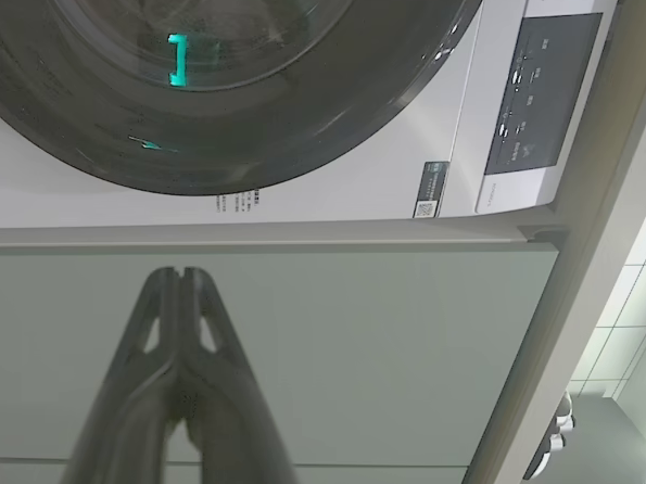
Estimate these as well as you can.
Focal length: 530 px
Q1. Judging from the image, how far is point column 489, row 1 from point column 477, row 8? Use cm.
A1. 2.6 centimetres.

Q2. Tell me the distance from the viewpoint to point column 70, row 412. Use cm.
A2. 72.5 centimetres.

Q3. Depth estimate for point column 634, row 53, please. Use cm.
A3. 55.2 centimetres.

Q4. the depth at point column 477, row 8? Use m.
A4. 0.466 metres.

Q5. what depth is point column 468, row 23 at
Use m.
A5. 0.472 metres.

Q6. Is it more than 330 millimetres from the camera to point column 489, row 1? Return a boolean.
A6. True

